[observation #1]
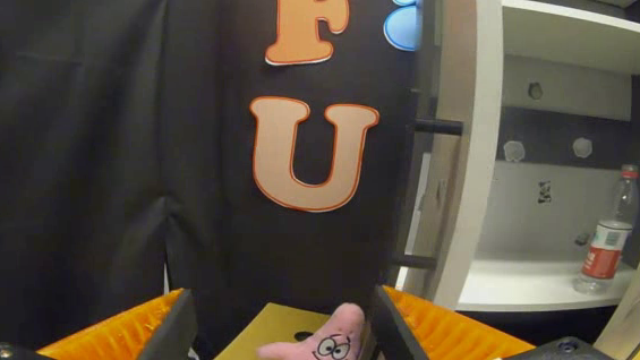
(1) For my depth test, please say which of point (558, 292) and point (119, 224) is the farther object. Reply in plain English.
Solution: Checking point (558, 292) against point (119, 224), the farther from the camera turns out to be point (119, 224).
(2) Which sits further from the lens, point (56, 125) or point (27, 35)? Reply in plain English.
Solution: Checking point (27, 35) against point (56, 125), the farther from the camera turns out to be point (56, 125).
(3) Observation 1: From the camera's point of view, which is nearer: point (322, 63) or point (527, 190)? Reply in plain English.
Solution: Comparing point (322, 63) with point (527, 190), the nearer to the camera is point (527, 190).
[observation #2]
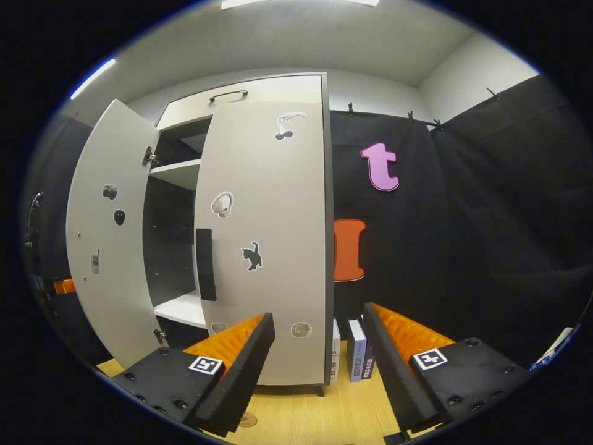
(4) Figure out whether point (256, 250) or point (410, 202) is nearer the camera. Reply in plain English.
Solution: The nearer to the camera, of point (410, 202) and point (256, 250), is point (256, 250).
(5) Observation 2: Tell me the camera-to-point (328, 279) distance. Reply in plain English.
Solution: Along the camera's viewing axis, point (328, 279) is 38.0 centimeters out.
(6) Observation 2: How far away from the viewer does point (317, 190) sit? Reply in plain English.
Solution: The estimated depth of point (317, 190) from the camera is 39.7 centimeters.
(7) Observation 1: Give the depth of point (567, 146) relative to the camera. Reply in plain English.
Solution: The z-distance from the camera to point (567, 146) is 62.1 centimeters.
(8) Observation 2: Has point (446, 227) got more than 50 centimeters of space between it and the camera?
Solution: yes
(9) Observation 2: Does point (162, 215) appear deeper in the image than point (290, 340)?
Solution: yes
